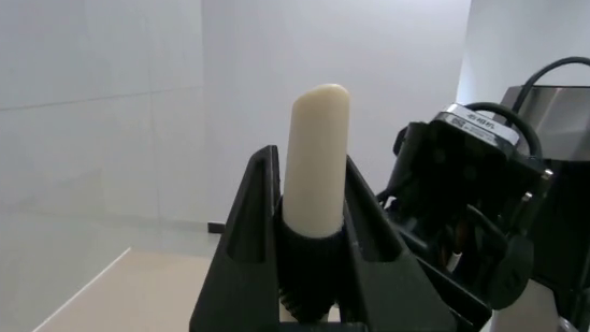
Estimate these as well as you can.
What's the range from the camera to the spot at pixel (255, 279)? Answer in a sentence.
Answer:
The distance from the camera to the spot at pixel (255, 279) is 7.1 cm.
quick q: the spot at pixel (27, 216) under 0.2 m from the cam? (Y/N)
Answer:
N
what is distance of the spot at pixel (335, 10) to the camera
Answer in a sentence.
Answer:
The estimated depth of the spot at pixel (335, 10) from the camera is 131.1 cm.
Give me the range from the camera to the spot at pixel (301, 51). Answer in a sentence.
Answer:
The spot at pixel (301, 51) has a depth from the camera of 133.3 cm.
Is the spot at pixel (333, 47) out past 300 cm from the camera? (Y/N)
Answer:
N
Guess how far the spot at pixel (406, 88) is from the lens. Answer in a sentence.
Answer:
In this image, the depth of the spot at pixel (406, 88) is roughly 137.7 cm.
